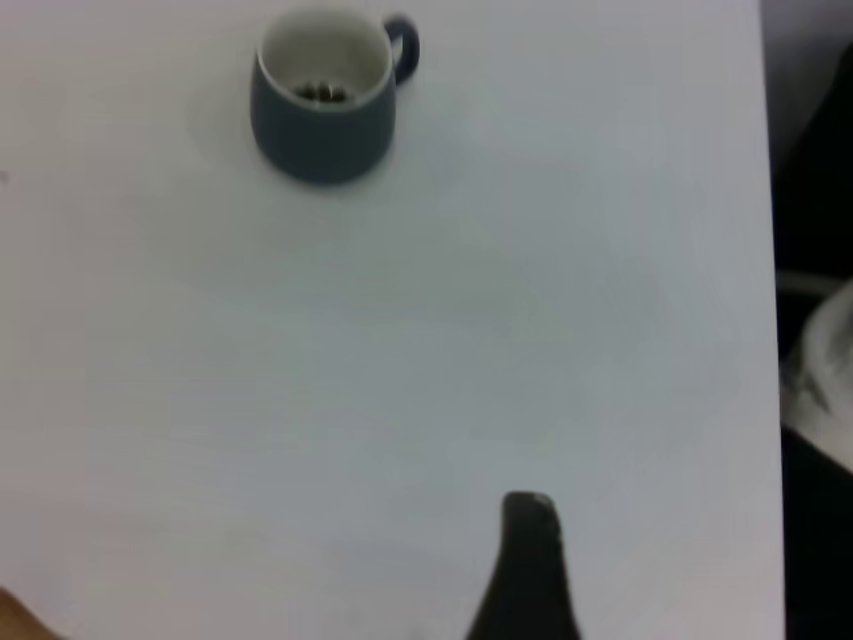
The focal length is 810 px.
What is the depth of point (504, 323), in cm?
53.3
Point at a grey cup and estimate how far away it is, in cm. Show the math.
Pixel: (327, 76)
Edges: (252, 85), (395, 105)
Apparent span = √((395 - 252)² + (105 - 85)²) = 144 px
Actual span ≈ 9.0 cm
Depth = focal length × actual span / apparent span = 810 × 9.0 / 144 = 50.6 cm
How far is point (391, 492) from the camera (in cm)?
48.1
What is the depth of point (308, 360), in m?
0.506
